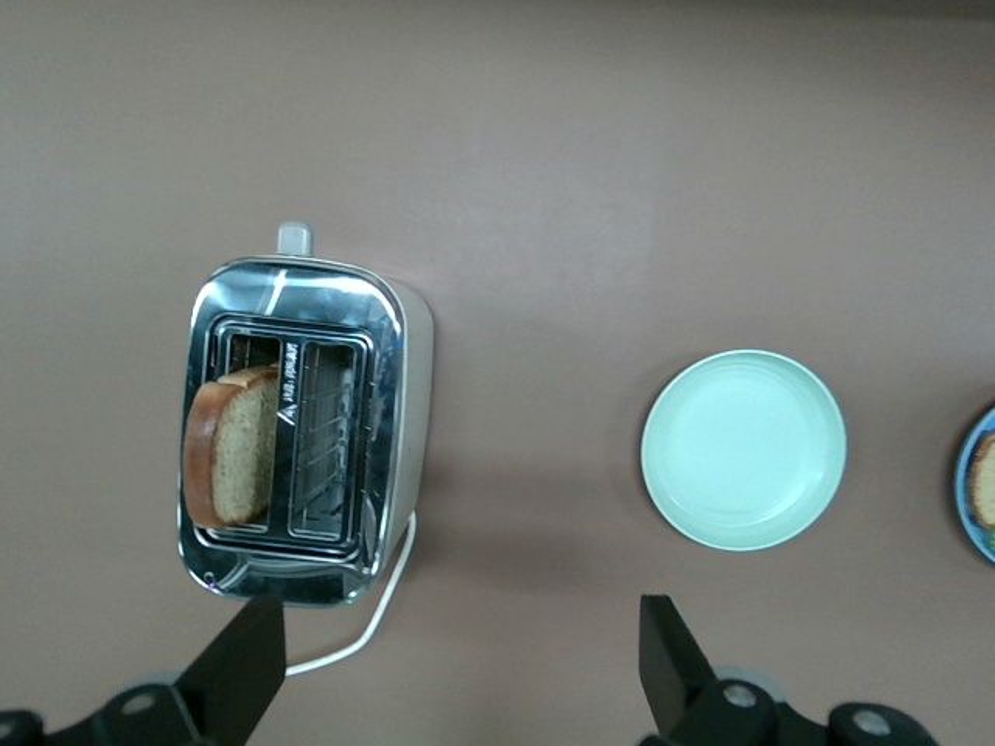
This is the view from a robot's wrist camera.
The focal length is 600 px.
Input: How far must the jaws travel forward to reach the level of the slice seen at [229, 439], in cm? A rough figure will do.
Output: approx. 23 centimetres
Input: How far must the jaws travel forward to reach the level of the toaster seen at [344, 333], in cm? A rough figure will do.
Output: approx. 26 centimetres
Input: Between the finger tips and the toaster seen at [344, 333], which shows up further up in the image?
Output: the toaster seen at [344, 333]
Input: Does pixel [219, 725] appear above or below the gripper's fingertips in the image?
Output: below
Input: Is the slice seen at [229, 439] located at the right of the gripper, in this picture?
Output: no
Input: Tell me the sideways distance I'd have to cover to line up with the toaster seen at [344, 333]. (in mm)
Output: 99 millimetres to the left
